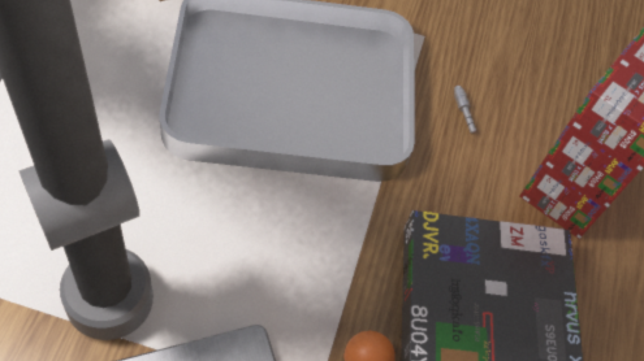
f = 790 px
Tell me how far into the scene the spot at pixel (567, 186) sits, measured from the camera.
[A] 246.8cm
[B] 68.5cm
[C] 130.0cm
B
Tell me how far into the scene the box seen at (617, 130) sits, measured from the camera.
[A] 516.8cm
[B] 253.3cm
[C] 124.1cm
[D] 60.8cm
D
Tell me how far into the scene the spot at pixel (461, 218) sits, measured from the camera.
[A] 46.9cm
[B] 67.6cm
B
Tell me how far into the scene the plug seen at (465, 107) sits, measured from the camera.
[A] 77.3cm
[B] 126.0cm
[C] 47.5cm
A
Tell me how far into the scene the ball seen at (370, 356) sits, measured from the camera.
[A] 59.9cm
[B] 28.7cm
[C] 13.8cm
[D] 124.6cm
A
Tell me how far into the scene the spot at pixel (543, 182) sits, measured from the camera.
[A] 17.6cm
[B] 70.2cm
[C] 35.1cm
B
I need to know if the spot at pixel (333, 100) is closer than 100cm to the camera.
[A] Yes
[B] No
A
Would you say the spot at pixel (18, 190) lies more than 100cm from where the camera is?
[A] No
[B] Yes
A
